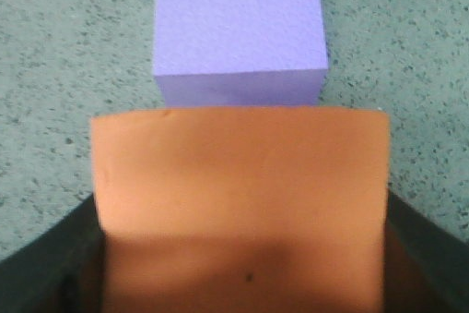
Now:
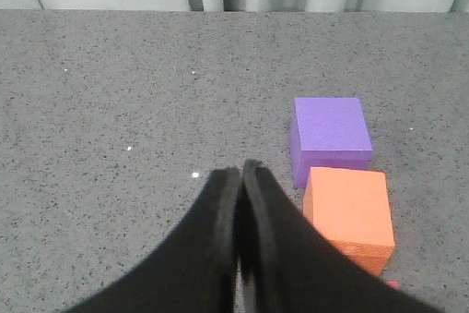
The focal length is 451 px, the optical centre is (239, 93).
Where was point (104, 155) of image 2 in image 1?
out of view
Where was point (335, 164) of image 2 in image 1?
[247, 95]
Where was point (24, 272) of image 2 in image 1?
out of view
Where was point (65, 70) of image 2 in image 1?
out of view
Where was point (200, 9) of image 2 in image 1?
out of view
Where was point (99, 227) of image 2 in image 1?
out of view
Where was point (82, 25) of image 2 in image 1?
out of view
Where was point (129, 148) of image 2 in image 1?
out of view
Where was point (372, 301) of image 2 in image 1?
on the gripper
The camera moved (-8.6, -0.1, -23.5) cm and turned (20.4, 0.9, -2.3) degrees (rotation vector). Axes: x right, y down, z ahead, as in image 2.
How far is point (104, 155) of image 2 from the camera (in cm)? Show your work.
In image 1: out of view, so can't triangulate
Estimated depth ≈ 45.0 cm
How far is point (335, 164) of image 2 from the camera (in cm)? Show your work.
In image 1: (247, 95)
Lens distortion: small
Corrected for the turn = (247, 95) rotated by (-20.4, -0.9, 2.3) degrees = (237, 263)
Shift in y = 263 − 164 = 99 px
Pixels from centre = 263 − 93 = 170 px
Depth = (focal length × move down − pixels from centre × move ahead) ÷ shift = (451 × (-0.1) − 170 × (-23.5)) ÷ 99 = (-45.1 − (-3995)) ÷ 99 = 3949.9 ÷ 99 = 39.9 cm
